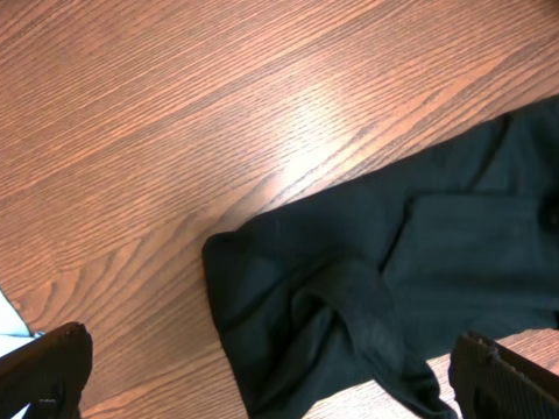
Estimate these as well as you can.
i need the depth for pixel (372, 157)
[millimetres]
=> About 357mm.
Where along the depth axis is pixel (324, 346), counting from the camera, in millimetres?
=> About 331mm.
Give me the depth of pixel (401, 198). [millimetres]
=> About 353mm.
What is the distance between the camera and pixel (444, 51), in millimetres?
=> About 357mm.
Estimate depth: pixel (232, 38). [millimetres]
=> About 351mm.
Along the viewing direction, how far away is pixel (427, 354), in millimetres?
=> About 356mm.
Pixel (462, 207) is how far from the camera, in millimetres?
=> About 353mm.
